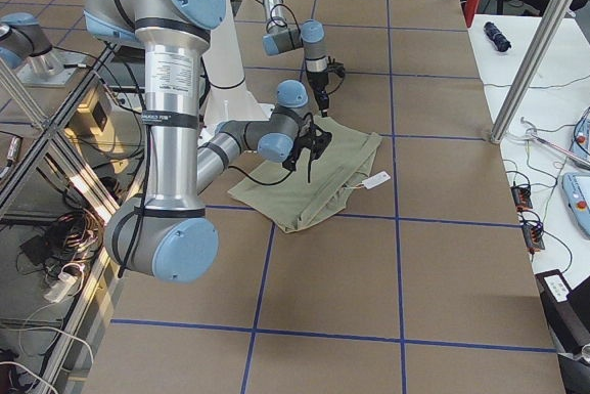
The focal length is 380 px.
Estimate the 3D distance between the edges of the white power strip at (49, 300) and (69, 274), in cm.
15.8
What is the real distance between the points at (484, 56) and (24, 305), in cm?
261.3
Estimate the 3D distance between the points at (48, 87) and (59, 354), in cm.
118.4
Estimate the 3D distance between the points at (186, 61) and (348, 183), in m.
0.777
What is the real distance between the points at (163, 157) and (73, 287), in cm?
163.8
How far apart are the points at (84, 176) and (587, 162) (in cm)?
216.4
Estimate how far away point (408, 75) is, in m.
1.696
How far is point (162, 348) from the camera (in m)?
0.991
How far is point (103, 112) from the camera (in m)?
2.483
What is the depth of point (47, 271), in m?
1.894
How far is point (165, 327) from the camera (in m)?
1.023
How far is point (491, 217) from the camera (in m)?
1.238
